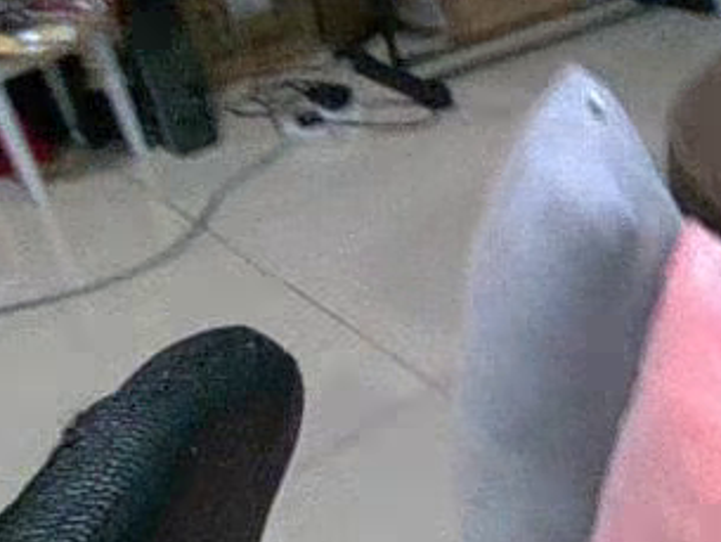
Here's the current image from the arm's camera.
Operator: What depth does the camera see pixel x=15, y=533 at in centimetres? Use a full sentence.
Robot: The distance from the camera to pixel x=15, y=533 is 7cm.
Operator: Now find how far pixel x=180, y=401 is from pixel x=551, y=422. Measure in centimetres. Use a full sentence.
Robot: Between pixel x=551, y=422 and pixel x=180, y=401, the distance is 55cm.
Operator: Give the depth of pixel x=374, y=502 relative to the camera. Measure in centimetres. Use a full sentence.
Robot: Looking through the camera, pixel x=374, y=502 is about 93cm away.
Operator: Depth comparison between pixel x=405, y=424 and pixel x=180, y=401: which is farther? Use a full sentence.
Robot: Of pixel x=405, y=424 and pixel x=180, y=401, the more remote from the camera is pixel x=405, y=424.
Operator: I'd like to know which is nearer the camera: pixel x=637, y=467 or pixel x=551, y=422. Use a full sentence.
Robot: Of the two, pixel x=637, y=467 and pixel x=551, y=422, the one nearest the camera is pixel x=637, y=467.
